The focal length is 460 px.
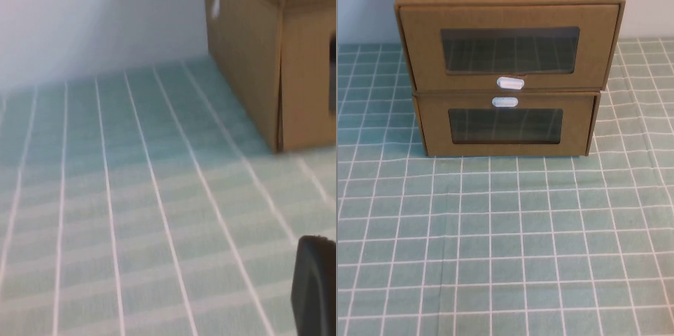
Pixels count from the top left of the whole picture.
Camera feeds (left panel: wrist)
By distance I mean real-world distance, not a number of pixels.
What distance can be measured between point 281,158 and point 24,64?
0.372 m

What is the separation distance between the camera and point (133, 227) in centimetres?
33.5

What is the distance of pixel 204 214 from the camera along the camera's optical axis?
0.338 meters

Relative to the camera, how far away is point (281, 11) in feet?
1.134

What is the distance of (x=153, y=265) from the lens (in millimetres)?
302

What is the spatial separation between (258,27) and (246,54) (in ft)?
0.150

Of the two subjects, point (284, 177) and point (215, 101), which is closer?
point (284, 177)

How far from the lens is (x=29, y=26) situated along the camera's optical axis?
1.898 feet

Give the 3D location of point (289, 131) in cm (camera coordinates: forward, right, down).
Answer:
(38.1, 10.0, -3.0)

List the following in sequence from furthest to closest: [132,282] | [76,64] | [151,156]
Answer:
[76,64] → [151,156] → [132,282]

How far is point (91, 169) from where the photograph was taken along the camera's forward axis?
1.349 ft

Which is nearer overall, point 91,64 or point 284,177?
point 284,177

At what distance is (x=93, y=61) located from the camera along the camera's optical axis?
0.620 metres

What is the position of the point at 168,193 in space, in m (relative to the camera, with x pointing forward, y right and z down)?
(0.365, 0.000, 0.021)

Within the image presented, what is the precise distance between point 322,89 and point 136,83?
27.4 cm

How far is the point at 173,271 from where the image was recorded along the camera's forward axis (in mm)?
294

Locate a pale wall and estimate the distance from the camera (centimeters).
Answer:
(32, 32), 58.3 centimeters

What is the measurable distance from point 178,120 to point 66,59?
0.713 feet
